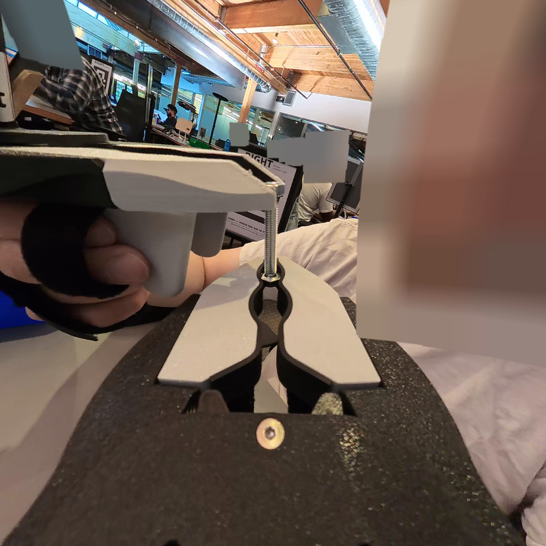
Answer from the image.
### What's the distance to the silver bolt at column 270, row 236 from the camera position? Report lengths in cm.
~10.1 cm

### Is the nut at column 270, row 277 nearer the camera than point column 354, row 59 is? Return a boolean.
true

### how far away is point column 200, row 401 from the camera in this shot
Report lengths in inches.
~2.3 in

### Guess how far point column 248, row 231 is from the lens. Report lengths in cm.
~80.7 cm

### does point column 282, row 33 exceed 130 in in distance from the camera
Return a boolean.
true

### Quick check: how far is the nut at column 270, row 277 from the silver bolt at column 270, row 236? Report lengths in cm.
~2.1 cm

